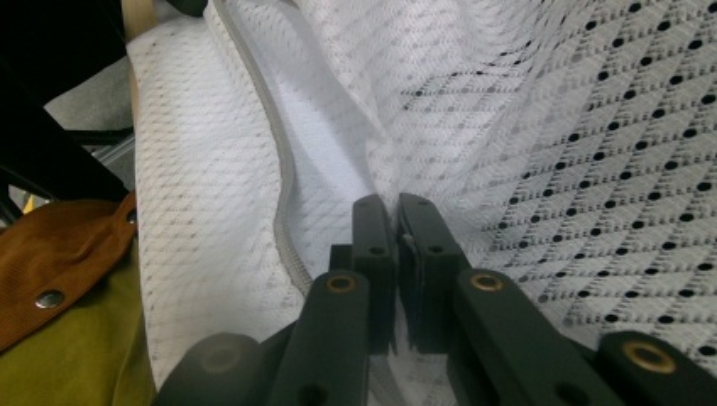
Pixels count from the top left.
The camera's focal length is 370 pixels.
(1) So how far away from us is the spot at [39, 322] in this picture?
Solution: Roughly 23.2 cm
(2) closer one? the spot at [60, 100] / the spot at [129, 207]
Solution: The spot at [129, 207]
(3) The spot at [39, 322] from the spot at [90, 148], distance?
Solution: Roughly 134.3 cm
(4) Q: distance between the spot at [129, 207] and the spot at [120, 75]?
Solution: Roughly 149.4 cm
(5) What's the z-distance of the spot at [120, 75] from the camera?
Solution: Roughly 149.2 cm
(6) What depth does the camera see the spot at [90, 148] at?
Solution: Roughly 130.7 cm
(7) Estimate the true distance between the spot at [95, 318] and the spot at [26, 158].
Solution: Roughly 21.8 cm
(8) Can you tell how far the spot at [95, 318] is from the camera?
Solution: Roughly 25.0 cm
